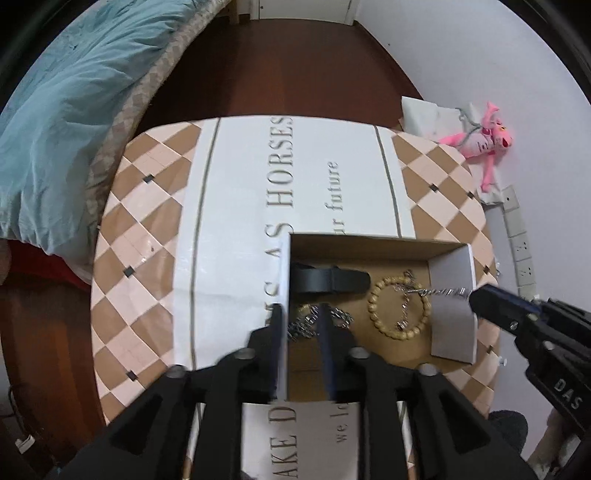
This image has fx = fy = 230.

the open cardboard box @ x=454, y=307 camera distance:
187 mm
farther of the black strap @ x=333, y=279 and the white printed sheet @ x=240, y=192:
the white printed sheet
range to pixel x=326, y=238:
172 mm
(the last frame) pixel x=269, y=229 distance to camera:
234 mm
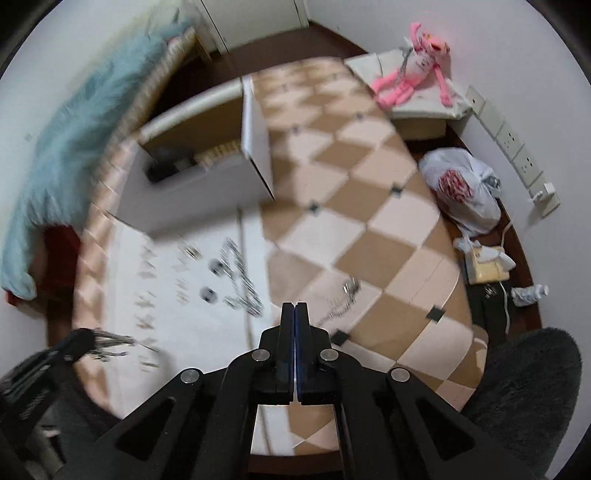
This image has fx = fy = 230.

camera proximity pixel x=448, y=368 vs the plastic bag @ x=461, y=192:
pixel x=448, y=368
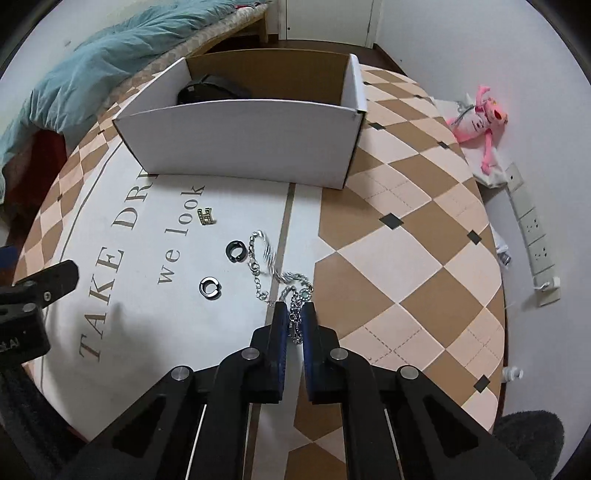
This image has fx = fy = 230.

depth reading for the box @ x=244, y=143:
135 mm
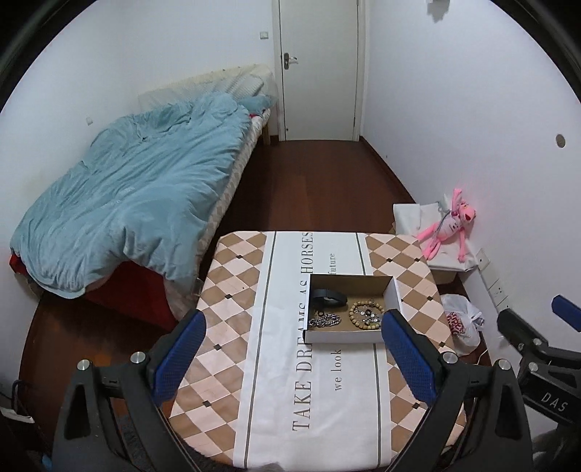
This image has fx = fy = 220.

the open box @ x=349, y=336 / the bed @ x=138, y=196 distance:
606 mm
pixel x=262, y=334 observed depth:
419 mm
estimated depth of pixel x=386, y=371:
349 mm
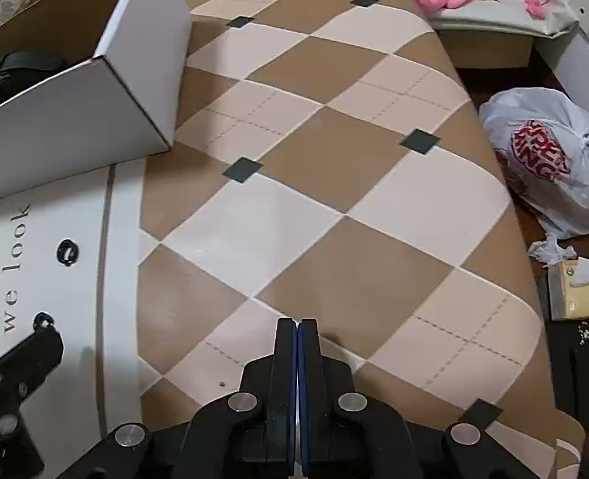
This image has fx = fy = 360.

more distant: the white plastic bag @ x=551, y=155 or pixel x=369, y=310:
the white plastic bag @ x=551, y=155
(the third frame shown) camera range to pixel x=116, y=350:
114 mm
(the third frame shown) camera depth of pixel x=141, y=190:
168 mm
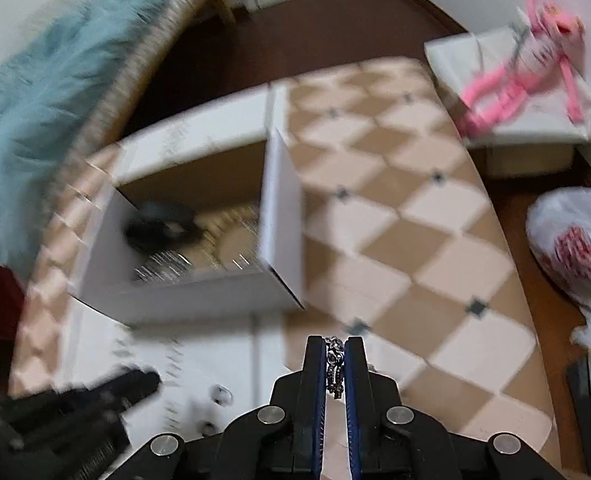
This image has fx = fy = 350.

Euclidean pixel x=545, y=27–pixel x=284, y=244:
756 mm
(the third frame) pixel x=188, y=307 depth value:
130 mm
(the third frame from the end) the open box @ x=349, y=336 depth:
361 mm
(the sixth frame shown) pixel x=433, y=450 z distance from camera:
57 mm
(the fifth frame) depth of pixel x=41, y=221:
179 mm
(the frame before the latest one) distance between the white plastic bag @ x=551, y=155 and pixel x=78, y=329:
576 mm
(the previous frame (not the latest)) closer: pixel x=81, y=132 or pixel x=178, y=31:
pixel x=81, y=132
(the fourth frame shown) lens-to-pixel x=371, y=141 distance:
2041 mm
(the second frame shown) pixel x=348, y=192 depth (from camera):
214 mm
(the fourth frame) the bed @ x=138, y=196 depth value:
488 mm
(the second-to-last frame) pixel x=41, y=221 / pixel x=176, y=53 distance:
130 mm
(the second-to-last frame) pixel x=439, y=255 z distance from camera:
139 mm
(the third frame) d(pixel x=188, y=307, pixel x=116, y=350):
71 mm
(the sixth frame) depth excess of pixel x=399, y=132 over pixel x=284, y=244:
90 mm
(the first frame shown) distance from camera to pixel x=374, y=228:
246 mm
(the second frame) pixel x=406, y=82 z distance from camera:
556 mm
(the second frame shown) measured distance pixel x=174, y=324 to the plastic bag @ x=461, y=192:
646 mm
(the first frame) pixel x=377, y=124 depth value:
893 mm
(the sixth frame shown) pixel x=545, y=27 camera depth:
493 mm
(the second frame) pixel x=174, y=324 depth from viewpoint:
212 mm
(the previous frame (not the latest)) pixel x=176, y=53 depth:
190 mm
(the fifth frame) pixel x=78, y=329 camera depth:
152 mm
